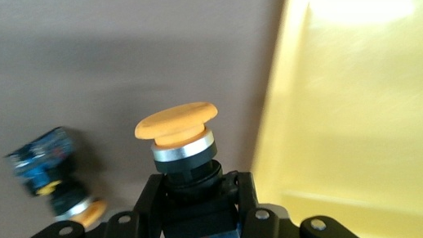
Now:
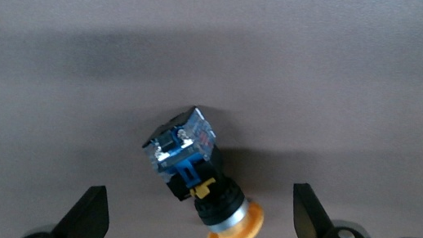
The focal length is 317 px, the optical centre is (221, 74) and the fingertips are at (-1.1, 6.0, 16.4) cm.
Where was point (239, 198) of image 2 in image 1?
[81, 196]
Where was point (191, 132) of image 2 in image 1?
[43, 147]
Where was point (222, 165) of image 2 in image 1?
[71, 171]
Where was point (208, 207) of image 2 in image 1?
[54, 202]
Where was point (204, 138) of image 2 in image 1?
[58, 151]
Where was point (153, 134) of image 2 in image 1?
[21, 147]
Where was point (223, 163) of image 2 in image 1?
[73, 170]
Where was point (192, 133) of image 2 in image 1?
[44, 148]
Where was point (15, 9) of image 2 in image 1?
out of view
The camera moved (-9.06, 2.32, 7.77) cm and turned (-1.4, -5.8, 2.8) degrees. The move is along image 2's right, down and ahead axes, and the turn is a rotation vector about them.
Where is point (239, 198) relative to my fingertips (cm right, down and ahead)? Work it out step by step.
Same point in image 1: (81, 196)
Lens distortion: small
With the camera's turn undone = (81, 196) rotated by (1.4, 5.8, -2.8) degrees = (124, 188)
Disparity in x = 124 - 239 = -115 px
Pixels from centre = 124 - 221 = -97 px
Depth = (focal length * move right - pixels from centre * move ahead) / disparity = (317 * (-9.06) - (-97) * 7.77) / (-115) = (-2872.02 - (-753.69)) / (-115) = -2118.33 / (-115) = 18.4 cm
Right of the camera = (x - centre x) * depth / focal length = (239 - 221) * 18.4 / 317 = 1.0 cm
Down from the camera = (y - centre y) * depth / focal length = (198 - 74) * 18.4 / 317 = 7.2 cm
Offset = (right, down, depth) - fingertips = (1.0, 7.2, 18.4) - (-1.1, 6.0, 16.4) = (2.1, 1.2, 2.0) cm
Between the fingers? no
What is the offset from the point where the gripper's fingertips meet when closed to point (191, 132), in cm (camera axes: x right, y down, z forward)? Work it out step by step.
Same point in image 1: (43, 147)
Lens distortion: small
With the camera's turn undone = (43, 147) rotated by (1.4, 5.8, -2.8) degrees = (87, 143)
Disparity in x = 87 - 191 = -104 px
Pixels from centre = 87 - 221 = -134 px
Depth = (focal length * move right - pixels from centre * move ahead) / disparity = (317 * (-9.06) - (-134) * 7.77) / (-104) = (-2872.02 - (-1041.18)) / (-104) = -1830.84 / (-104) = 17.6 cm
Right of the camera = (x - centre x) * depth / focal length = (191 - 221) * 17.6 / 317 = -1.7 cm
Down from the camera = (y - centre y) * depth / focal length = (132 - 74) * 17.6 / 317 = 3.2 cm
Offset = (right, down, depth) - fingertips = (-1.7, 3.2, 17.6) - (-1.1, 6.0, 16.4) = (-0.6, -2.8, 1.2) cm
Between the fingers? no
